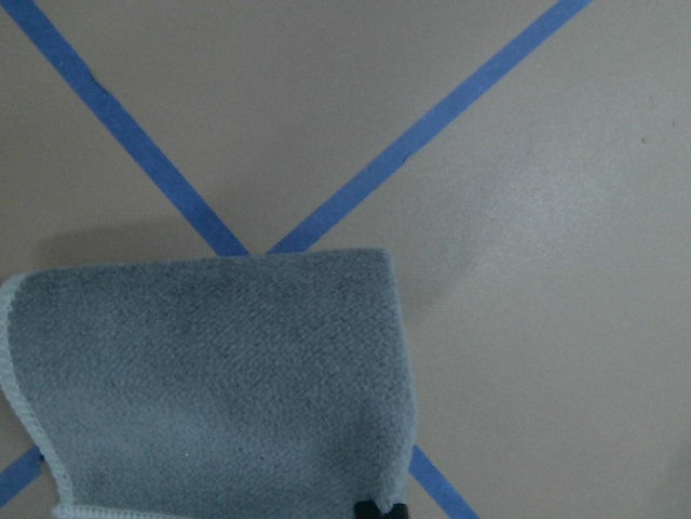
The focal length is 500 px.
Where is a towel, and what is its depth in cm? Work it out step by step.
Location: (219, 388)
Edge pixels: (8, 400), (412, 381)
Apparent span = √((412 − 8)² + (400 − 381)²) = 404 px
Actual span ≈ 13.5 cm
Distance = focal length × actual span / apparent span = 500 × 13.5 / 404 = 16.7 cm
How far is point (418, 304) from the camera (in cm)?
22.0
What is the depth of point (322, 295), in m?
0.170
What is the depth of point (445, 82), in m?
0.222
